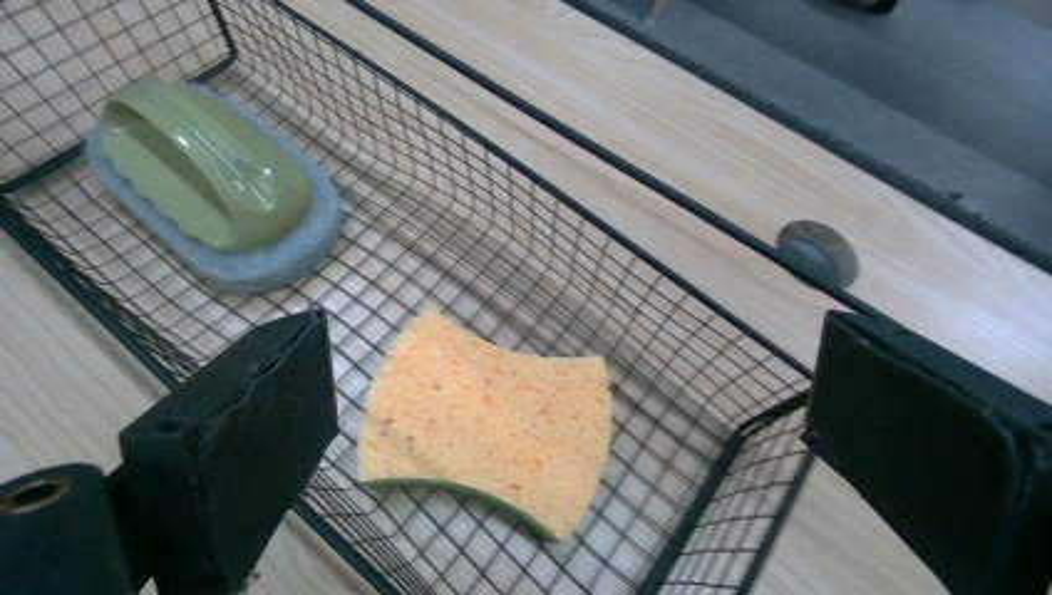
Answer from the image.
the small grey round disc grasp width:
5cm
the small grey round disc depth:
32cm
